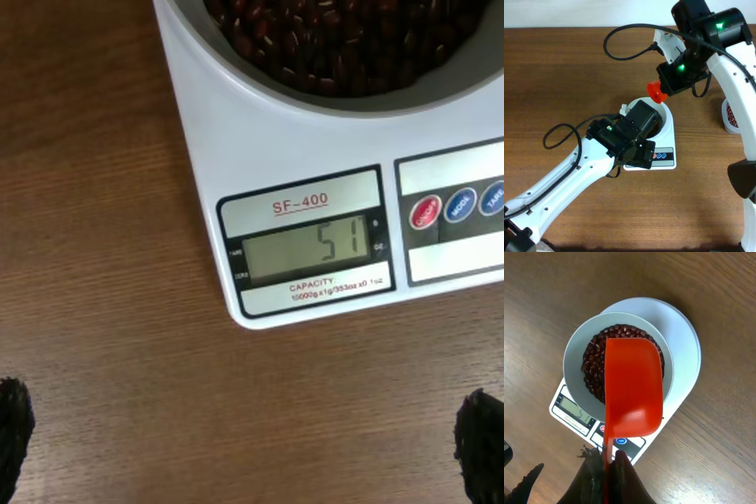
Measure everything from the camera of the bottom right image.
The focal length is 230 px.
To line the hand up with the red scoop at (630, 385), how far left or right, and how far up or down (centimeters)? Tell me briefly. The offset is 0.9 cm to the right and 2.5 cm up.
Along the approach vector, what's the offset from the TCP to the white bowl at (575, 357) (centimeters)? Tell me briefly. 18.0 cm from the fingertips.
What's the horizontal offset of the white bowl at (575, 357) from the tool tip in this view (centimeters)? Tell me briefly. 4.3 cm to the left, more or less.
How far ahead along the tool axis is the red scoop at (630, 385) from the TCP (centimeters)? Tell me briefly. Approximately 2.0 cm.
